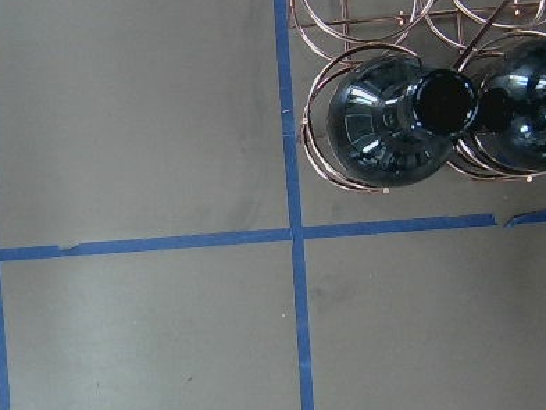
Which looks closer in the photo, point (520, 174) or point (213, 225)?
point (520, 174)

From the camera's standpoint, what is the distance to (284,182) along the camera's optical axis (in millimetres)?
506

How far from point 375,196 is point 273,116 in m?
0.102

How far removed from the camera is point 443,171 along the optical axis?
0.504m

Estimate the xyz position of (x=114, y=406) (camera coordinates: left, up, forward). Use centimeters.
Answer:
(12.8, -16.2, 51.0)

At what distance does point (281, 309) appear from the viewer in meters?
0.507

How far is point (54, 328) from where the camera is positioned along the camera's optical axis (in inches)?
20.09

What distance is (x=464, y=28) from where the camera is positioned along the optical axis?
1.651ft

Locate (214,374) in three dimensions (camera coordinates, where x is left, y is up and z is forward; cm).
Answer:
(4.7, -13.5, 50.8)

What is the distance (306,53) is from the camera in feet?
1.661

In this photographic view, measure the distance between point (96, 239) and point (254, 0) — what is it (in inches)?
8.91

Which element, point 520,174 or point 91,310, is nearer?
point 520,174

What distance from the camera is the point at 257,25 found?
19.94 inches

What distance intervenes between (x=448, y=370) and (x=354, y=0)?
298 millimetres

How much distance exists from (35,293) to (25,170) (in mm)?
100

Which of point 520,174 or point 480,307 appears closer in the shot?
point 520,174

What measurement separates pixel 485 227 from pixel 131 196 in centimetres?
27.9

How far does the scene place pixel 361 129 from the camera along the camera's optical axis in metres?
0.329

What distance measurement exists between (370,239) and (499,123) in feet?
0.578

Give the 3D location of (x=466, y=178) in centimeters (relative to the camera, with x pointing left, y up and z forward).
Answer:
(-15.0, 2.0, 50.3)

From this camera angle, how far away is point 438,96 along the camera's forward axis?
0.819ft
